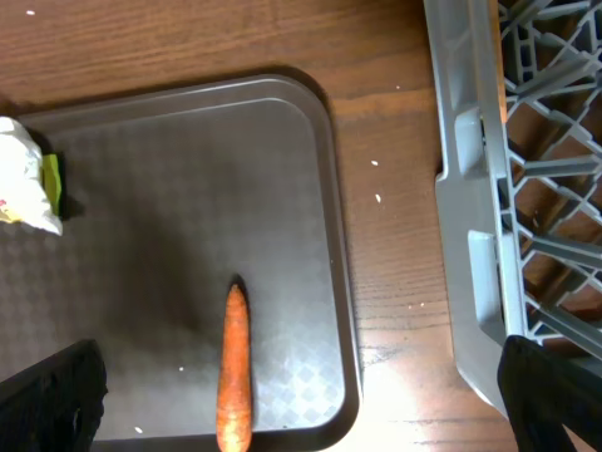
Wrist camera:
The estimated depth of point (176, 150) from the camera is 13 in.
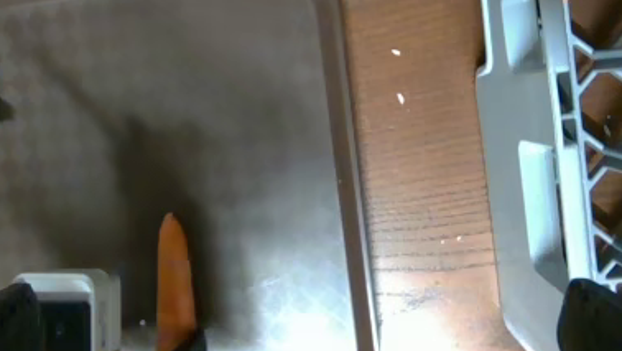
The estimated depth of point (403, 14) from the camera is 12 in.
